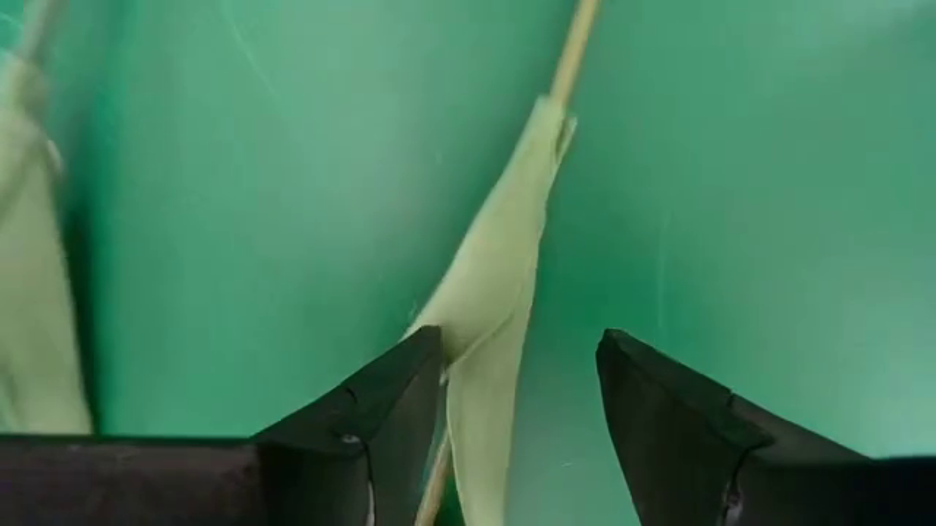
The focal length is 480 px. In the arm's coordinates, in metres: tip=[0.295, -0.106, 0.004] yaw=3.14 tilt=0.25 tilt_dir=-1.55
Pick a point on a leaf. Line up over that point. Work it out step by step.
Leaf: at (490, 316)
Going straight down, the gripper lands at: (512, 337)
Gap right in the image ≈ -0.006 m
Gap up in the image ≈ 0.005 m
Image right, in the arm's axes = (cos(yaw), sin(yaw)) = (cos(3.14), sin(3.14)) = (-1.000, 0.002)
Image up, in the arm's axes = (-sin(yaw), cos(yaw)) = (-0.002, -1.000)
Move = gap right × image right + gap up × image up = -0.006 × (-1.000, 0.002) + 0.005 × (-0.002, -1.000) = (0.006, -0.005) m
Goal = tip + move = (0.295, -0.106) + (0.006, -0.005) = (0.301, -0.111) m
Distance to move = √(0.006² + (-0.005)²) = 0.008 m
Lined up already (within 0.02 m)? 0.008 < 0.02, so yes
